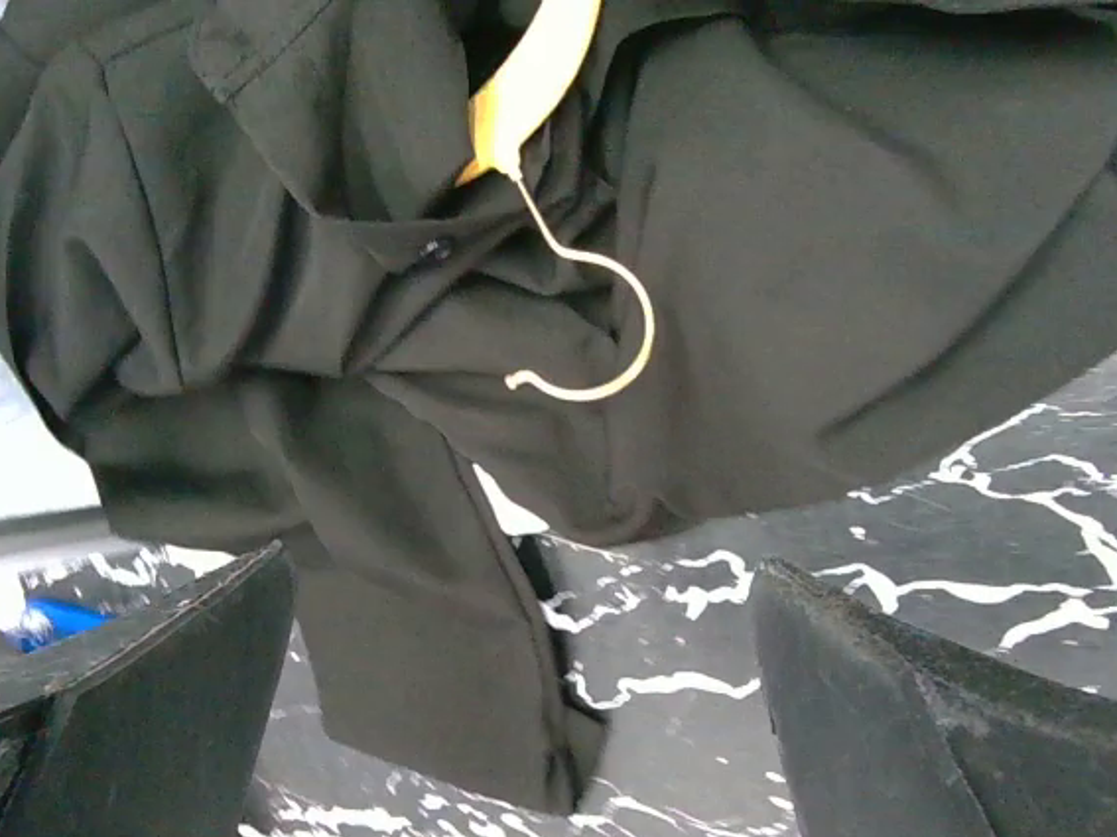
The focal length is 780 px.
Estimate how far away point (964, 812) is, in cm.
7.7
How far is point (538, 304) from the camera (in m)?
0.296
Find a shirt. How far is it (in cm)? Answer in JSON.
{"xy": [247, 294], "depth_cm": 28.7}
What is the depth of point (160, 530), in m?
0.335
